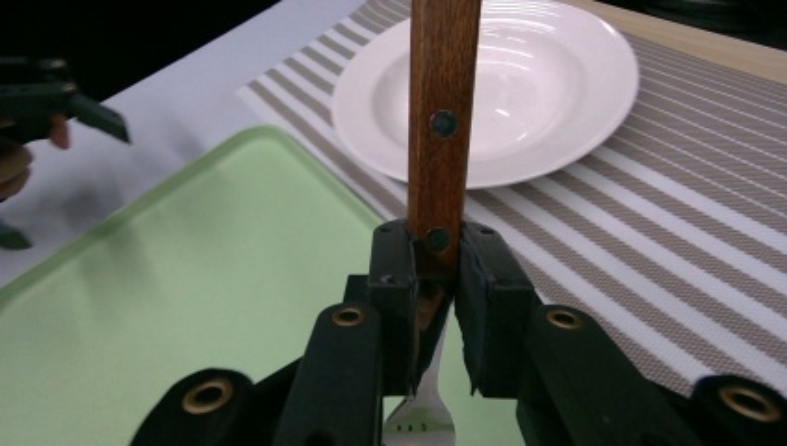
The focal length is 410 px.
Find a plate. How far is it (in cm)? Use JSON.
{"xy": [555, 69], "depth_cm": 30.0}
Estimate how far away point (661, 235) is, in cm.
22.7
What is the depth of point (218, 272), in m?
0.277
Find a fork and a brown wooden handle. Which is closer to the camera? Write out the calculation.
Fork: pixel (418, 422), depth ~ 9.4 cm
Brown wooden handle: pixel (444, 32), depth ~ 7.2 cm
Compare the depths: 7.2 < 9.4
Closer: brown wooden handle
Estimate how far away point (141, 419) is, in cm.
22.8
